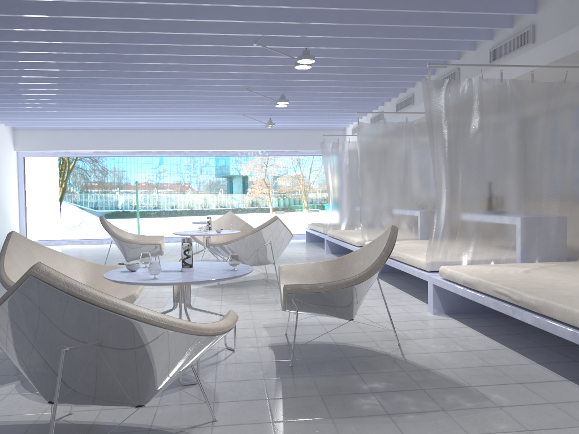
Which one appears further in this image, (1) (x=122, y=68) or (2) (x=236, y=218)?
(2) (x=236, y=218)

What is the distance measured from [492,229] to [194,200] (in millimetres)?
9472

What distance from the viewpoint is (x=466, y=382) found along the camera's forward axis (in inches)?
98.6

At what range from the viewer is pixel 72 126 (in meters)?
10.5

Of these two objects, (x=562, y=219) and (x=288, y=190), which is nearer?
(x=562, y=219)

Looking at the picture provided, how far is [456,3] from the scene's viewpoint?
4.14 m

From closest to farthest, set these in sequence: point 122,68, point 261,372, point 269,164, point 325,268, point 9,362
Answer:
1. point 261,372
2. point 9,362
3. point 325,268
4. point 122,68
5. point 269,164

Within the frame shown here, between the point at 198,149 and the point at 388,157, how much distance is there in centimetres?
566

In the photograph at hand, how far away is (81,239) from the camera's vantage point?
10.8m

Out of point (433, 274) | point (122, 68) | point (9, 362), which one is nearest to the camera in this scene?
point (9, 362)

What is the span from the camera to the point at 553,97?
4088 millimetres

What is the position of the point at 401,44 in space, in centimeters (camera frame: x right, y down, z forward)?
(115, -178, 517)

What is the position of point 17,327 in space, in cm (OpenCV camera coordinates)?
(-86, 35, 159)

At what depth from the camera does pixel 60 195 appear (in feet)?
40.1

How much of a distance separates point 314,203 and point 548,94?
904 centimetres

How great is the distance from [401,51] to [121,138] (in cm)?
700

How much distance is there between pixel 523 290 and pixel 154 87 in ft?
18.5

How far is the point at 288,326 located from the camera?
12.0ft

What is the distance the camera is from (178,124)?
10.0m

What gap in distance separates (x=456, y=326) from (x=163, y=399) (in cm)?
217

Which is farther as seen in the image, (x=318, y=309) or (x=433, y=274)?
(x=433, y=274)

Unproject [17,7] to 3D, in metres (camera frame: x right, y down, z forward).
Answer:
(-2.21, -1.70, 4.06)

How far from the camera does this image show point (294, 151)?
11225 millimetres
